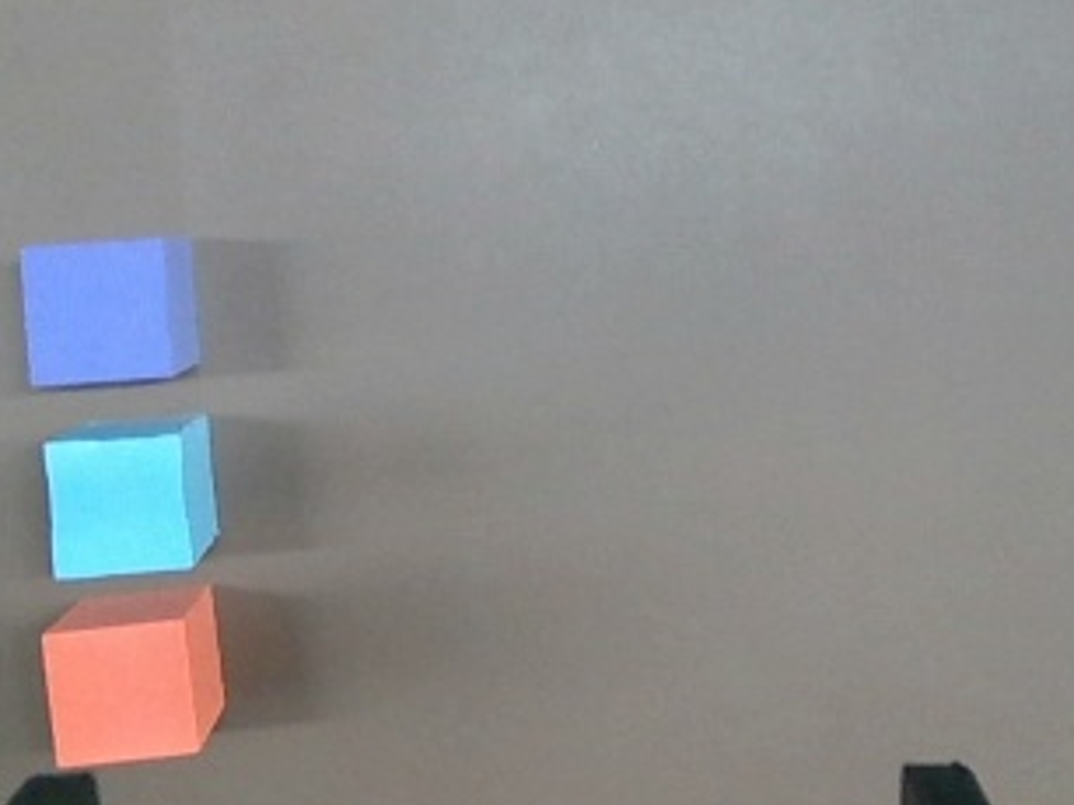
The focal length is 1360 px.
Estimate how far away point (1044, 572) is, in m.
0.677
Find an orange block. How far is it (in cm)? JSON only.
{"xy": [138, 687], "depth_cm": 58.7}
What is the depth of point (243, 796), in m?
0.655
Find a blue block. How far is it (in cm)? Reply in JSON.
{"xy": [131, 484], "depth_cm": 57.9}
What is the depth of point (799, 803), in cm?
67.6
